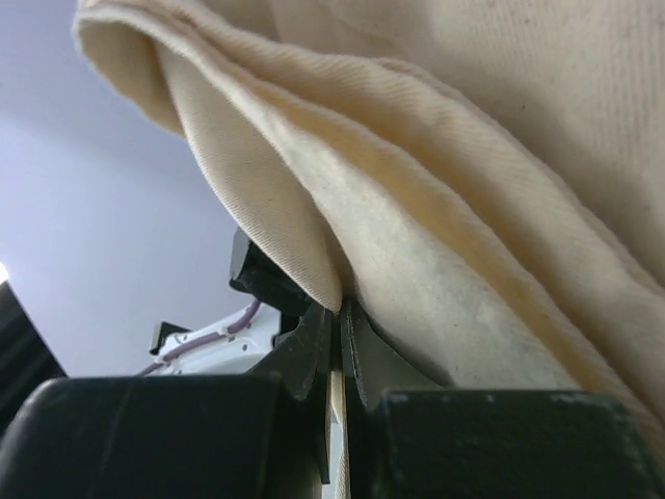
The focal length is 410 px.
Checking: how far is point x=544, y=202 from my camera right now?
About 9.0 cm.
How far from the camera would you say the cloth near x=468, y=157 is?
Maybe 9.9 cm.
What's the straight distance from the cloth near x=468, y=157 over to point x=304, y=468?
It comes to 7.6 cm.
which is deeper point x=320, y=276 or point x=464, y=114
I'd go with point x=320, y=276.
